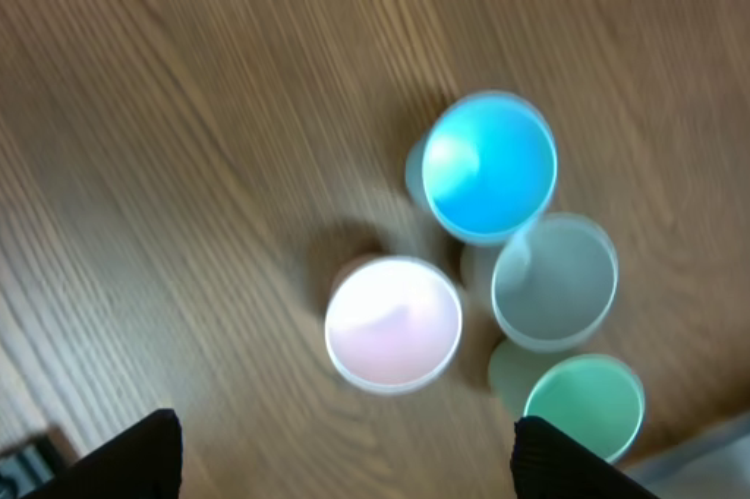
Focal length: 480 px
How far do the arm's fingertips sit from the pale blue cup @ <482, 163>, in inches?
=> 10.3 in.
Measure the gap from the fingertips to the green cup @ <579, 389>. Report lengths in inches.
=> 11.8 in.
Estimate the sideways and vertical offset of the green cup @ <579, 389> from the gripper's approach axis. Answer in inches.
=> Right by 6.5 in / down by 6.2 in.
